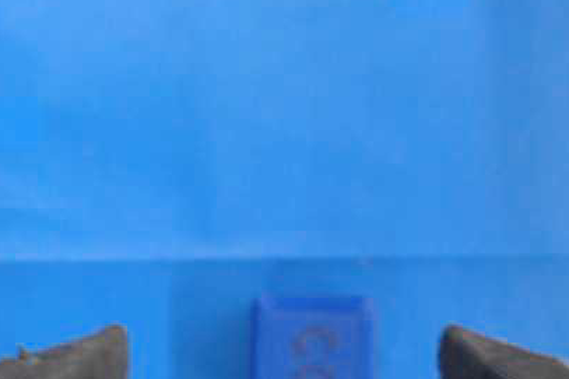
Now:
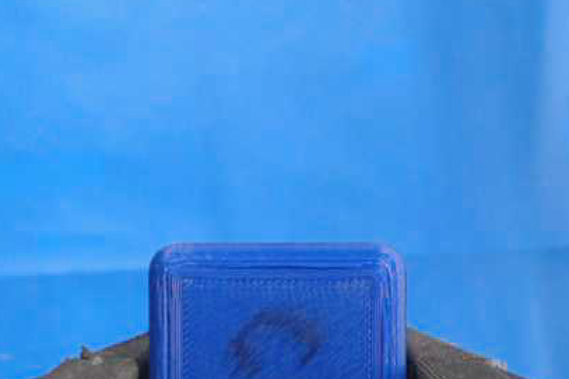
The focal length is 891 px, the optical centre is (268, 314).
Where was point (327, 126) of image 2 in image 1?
[351, 70]
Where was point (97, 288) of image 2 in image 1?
[37, 275]
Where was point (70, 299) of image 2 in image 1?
[1, 289]
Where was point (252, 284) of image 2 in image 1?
moved
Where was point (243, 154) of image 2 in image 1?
[238, 103]
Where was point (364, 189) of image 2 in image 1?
[396, 156]
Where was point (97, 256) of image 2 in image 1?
[38, 232]
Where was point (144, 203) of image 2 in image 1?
[104, 163]
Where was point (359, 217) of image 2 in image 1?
[389, 193]
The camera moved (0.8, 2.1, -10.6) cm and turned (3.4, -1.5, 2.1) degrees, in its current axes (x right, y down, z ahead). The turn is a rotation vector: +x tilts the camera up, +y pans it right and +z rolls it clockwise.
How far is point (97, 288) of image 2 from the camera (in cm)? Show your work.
Same point in image 1: (37, 275)
Lens distortion: small
Without the rotation = (37, 275) rotated by (-3.4, 1.5, -2.1) degrees = (62, 336)
Parallax in y = 336 - 288 = 48 px
Pixels from centre = 336 - 314 = 22 px
Depth = (focal length * move down - pixels from centre * move ahead) / parallax = (891 * 2.1 - 22 * (-10.6)) / 48 = (1871.1 - (-233.2)) / 48 = 2104.3 / 48 = 43.8 cm
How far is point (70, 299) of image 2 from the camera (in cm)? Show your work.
Same point in image 1: (1, 289)
Lens distortion: small
Without the rotation = (1, 289) rotated by (-3.4, 1.5, -2.1) degrees = (26, 351)
Parallax in y = 351 - 299 = 52 px
Pixels from centre = 351 - 314 = 37 px
Depth = (focal length * move down - pixels from centre * move ahead) / parallax = (891 * 2.1 - 37 * (-10.6)) / 52 = (1871.1 - (-392.2)) / 52 = 2263.3 / 52 = 43.5 cm
